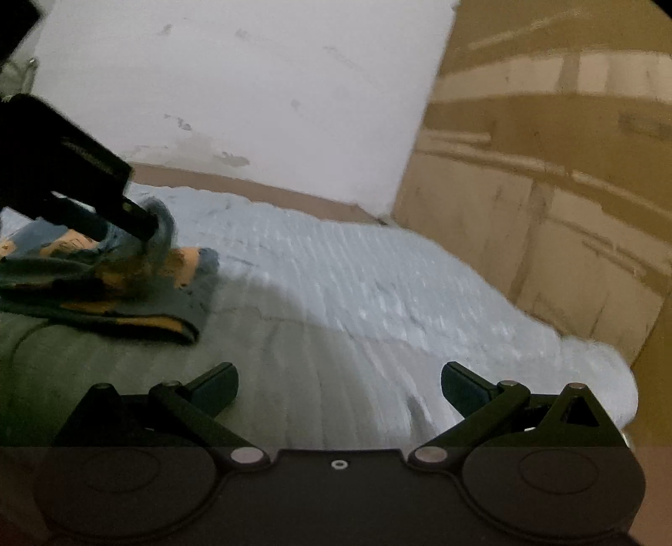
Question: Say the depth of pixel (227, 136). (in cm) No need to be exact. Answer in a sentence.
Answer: Looking through the camera, pixel (227, 136) is about 127 centimetres away.

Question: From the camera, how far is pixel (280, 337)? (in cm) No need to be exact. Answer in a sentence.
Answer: The camera is separated from pixel (280, 337) by 23 centimetres.

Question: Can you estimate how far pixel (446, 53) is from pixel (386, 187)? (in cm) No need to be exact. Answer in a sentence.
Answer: The straight-line distance between pixel (386, 187) and pixel (446, 53) is 82 centimetres.

